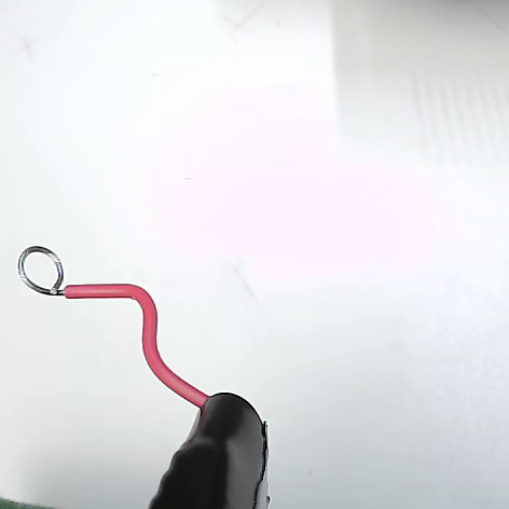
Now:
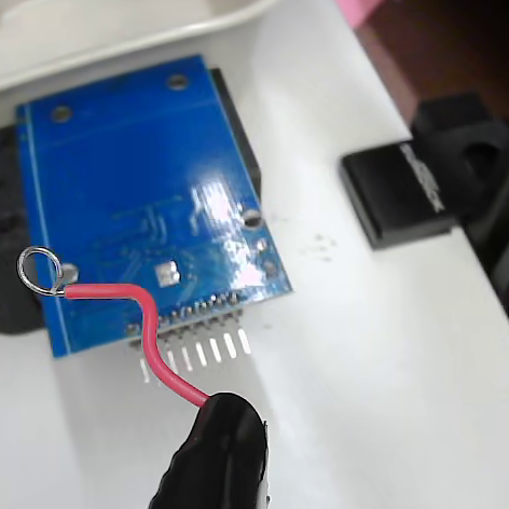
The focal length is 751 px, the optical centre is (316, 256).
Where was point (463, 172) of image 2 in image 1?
out of view
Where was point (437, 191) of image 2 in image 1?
out of view
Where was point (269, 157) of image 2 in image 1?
out of view
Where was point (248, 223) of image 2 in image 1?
out of view
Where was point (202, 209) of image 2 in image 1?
out of view
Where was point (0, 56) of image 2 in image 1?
out of view
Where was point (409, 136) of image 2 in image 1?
out of view
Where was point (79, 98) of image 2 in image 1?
out of view
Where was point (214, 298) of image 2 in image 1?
out of view
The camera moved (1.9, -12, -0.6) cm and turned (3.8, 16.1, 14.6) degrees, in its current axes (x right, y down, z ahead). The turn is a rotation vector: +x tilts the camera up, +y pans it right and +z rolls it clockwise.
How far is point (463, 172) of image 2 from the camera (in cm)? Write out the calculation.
Match in image 1: out of view, so can't triangulate
Depth by eye ≈ 34.4 cm
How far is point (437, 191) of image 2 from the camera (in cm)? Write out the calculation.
Match in image 1: out of view, so can't triangulate
Depth by eye ≈ 33.5 cm
